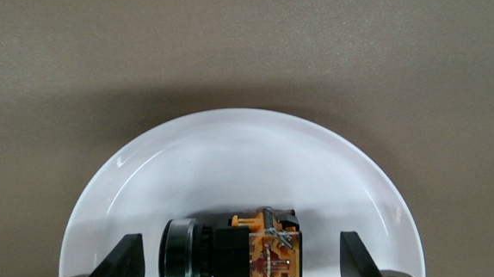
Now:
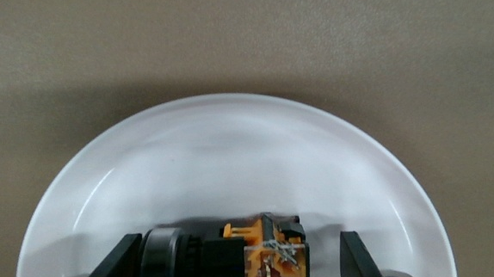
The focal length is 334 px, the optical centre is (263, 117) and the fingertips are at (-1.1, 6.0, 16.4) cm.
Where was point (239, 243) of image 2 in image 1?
[245, 231]
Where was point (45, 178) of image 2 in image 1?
[81, 176]
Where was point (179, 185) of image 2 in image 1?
[194, 182]
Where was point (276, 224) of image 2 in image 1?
[275, 216]
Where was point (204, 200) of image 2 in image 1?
[215, 195]
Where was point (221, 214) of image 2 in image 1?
[229, 207]
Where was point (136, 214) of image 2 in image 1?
[158, 206]
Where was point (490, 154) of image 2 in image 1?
[457, 158]
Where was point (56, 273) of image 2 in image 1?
[91, 250]
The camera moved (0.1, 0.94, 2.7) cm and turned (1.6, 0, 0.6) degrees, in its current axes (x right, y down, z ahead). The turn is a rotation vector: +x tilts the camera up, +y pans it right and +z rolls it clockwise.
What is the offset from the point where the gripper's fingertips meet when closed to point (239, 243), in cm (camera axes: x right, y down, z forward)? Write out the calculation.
Same point in image 1: (245, 231)
Lens distortion: small
Without the rotation = (245, 231) rotated by (-1.6, 0, -0.6) degrees = (246, 242)
Parallax in x = 246 - 239 = 7 px, too small to triangulate
Depth ≈ 12.9 cm
Right of the camera = (x - centre x) × depth / focal length = (239 - 263) × 12.9 / 334 = -0.9 cm
Down from the camera = (y - centre y) × depth / focal length = (243 - 117) × 12.9 / 334 = 4.9 cm
From the fingertips = (right, down, depth) - fingertips = (-0.9, 4.9, 12.9) - (-1.1, 6.0, 16.4) = (0.2, -1.1, -3.5) cm
If I closed now, would that point be between the fingertips? maybe
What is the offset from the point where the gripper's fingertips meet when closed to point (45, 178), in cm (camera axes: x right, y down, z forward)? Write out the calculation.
Same point in image 1: (81, 176)
Lens distortion: small
Without the rotation = (81, 176) rotated by (-1.6, 0, -0.6) degrees = (81, 188)
Parallax in x = 81 - 45 = 36 px
Pixels from centre = 81 - 263 = -182 px
Depth = (focal length × move right - pixels from centre × move ahead) / parallax = (334 × 0.1 - (-182) × 2.7) / 36 = (33.4 - (-491.4)) / 36 = 524.8 / 36 = 14.6 cm
Right of the camera ≈ -9.7 cm
Down from the camera ≈ 2.7 cm
From the fingertips = (right, down, depth) - fingertips = (-9.7, 2.7, 14.6) - (-1.1, 6.0, 16.4) = (-8.6, -3.3, -1.8) cm
If I closed now, would that point be between the fingertips? no
